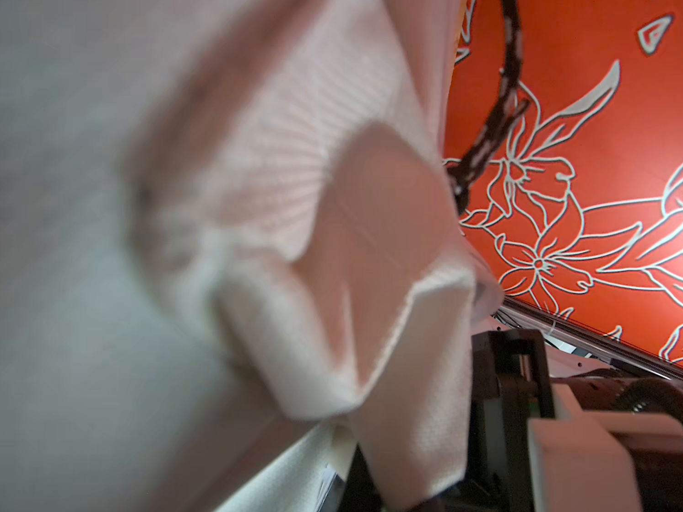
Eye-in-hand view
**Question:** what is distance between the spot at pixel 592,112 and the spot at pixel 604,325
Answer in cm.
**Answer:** 47.8 centimetres.

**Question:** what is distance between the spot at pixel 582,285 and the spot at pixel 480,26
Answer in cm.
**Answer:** 54.4 centimetres.

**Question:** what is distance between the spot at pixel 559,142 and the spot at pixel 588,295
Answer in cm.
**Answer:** 35.0 centimetres.

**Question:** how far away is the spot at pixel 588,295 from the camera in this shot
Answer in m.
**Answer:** 0.630 metres.

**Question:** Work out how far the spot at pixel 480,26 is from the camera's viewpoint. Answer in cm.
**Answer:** 47.3 centimetres.

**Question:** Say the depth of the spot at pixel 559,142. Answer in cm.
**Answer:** 49.9 centimetres.

